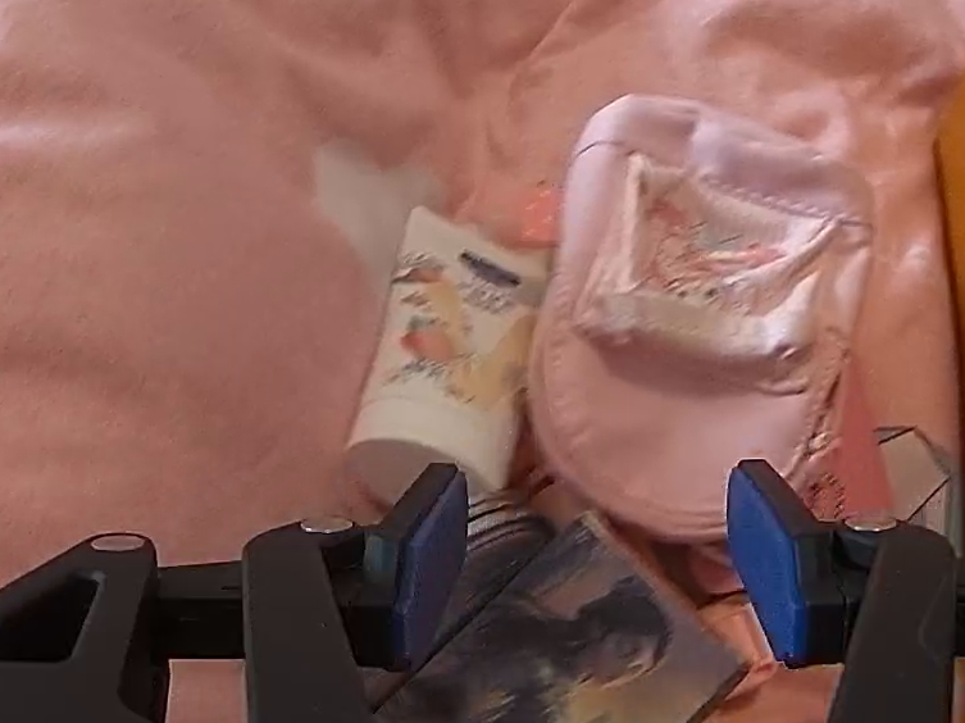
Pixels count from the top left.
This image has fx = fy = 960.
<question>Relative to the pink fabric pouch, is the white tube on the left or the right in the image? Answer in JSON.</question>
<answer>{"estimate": "left"}</answer>
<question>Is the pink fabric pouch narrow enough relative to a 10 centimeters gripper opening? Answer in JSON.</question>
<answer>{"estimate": true}</answer>
